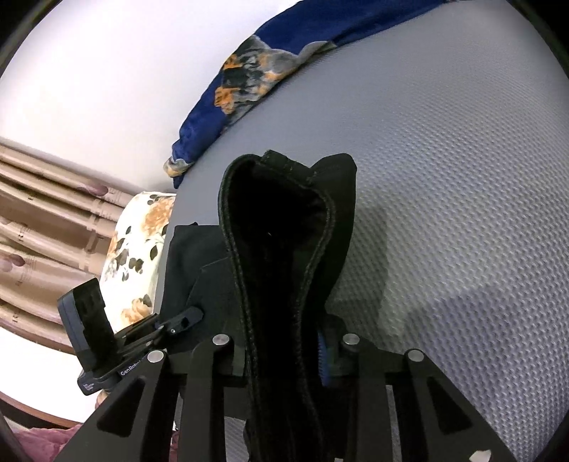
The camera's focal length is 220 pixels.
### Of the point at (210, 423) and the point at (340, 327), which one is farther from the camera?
The point at (340, 327)

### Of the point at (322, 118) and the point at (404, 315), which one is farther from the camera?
The point at (322, 118)

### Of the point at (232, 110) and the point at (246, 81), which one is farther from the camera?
The point at (232, 110)

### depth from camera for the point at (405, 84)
16.7 cm

